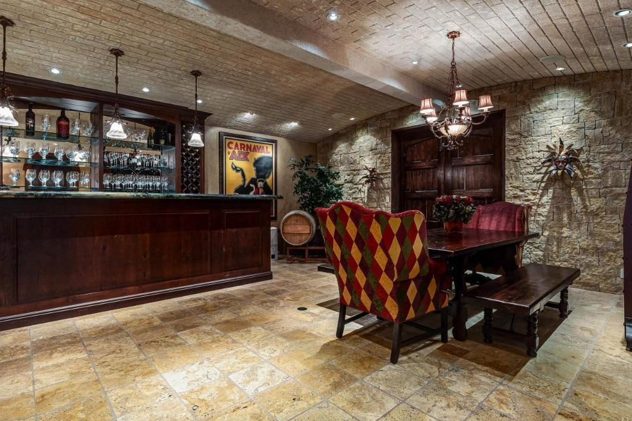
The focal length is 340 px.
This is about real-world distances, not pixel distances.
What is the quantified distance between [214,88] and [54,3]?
2.22m

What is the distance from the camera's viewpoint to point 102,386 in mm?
2010

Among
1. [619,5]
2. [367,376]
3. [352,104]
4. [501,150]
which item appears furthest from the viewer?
[352,104]

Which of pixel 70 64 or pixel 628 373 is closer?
pixel 628 373

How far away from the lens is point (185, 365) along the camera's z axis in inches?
88.7

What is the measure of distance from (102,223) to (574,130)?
5715 millimetres

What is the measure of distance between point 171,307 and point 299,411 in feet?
7.38

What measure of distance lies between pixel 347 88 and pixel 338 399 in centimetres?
469

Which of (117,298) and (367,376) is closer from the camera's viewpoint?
(367,376)

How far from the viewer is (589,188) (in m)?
4.28

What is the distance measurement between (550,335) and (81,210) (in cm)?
428

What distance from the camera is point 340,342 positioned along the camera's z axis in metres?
2.60

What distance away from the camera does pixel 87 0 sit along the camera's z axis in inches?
119

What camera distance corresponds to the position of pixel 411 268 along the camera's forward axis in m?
2.17

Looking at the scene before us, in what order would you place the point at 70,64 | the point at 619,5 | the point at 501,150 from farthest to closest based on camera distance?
the point at 501,150, the point at 70,64, the point at 619,5

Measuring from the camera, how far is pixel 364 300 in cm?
241

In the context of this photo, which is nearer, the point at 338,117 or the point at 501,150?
the point at 501,150

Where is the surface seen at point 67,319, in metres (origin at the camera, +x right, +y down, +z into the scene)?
(-2.28, 1.00, 3.18)

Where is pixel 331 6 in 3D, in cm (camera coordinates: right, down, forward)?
(14, -188, 307)

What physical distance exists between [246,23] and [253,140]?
4.17 m

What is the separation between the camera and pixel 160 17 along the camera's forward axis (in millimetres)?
3349

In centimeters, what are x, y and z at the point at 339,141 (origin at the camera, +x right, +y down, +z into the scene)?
(53, -155, 748)

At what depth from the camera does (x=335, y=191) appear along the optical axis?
6.82 m
